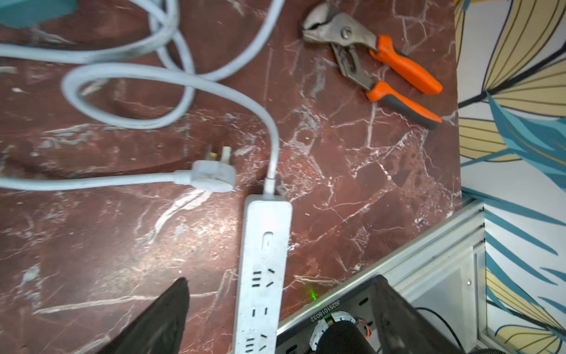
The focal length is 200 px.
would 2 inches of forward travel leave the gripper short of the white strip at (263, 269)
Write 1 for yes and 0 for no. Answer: 1
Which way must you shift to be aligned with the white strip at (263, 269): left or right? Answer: left
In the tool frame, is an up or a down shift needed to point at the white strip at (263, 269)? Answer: down
